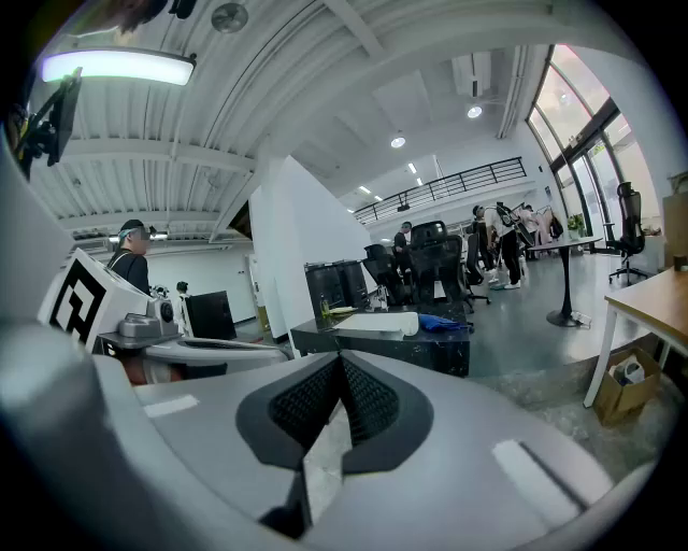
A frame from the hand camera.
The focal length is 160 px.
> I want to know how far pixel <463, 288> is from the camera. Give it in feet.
4.2 ft.
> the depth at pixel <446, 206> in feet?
16.5 ft.
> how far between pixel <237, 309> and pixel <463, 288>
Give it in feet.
16.1 ft.
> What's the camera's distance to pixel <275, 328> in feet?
7.0 ft.
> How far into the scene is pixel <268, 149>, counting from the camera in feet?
4.8 ft.
